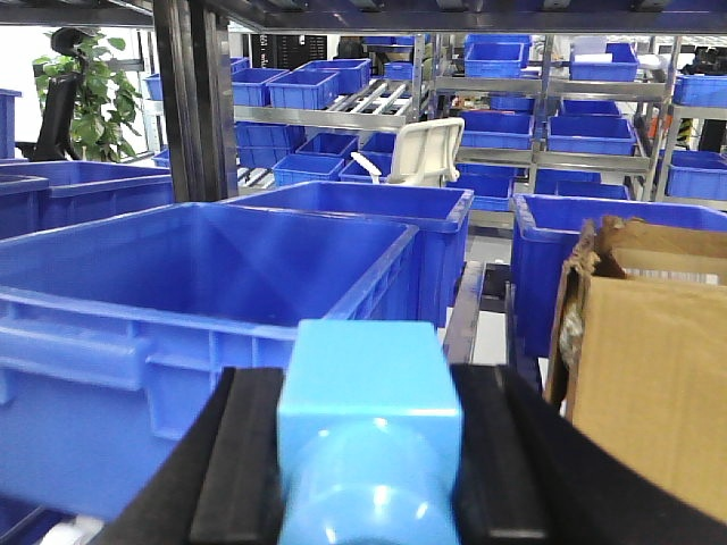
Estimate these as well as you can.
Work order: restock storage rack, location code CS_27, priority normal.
[request] Check whether the distance from the camera to the spot at (369, 392) exceeds 0.05 m. Yes or no?
[reply] Yes.
[request] Note to self: check how much farther the spot at (419, 152) is from the camera than the large blue bin at (114, 387).
[reply] The spot at (419, 152) is 2.006 m farther back.
[request] Answer this for the image: the surface at (449, 172) closer to the camera than the brown cardboard box at (648, 376)? Yes or no?
[reply] No.
[request] What's the depth of the surface at (202, 53) in this frame?
[reply] Its depth is about 0.909 m.
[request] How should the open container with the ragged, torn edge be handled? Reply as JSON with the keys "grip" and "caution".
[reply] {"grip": "support it from underneath or hold an undamaged side", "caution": "don't pull on the torn edge, as it may rip further"}
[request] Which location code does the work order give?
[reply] The work order gives location code CS_27.
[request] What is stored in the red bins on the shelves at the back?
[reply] The bins on those shelves are blue, not red.
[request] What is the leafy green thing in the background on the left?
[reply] It is a plant.
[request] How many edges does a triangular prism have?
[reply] A triangular prism has nine edges.
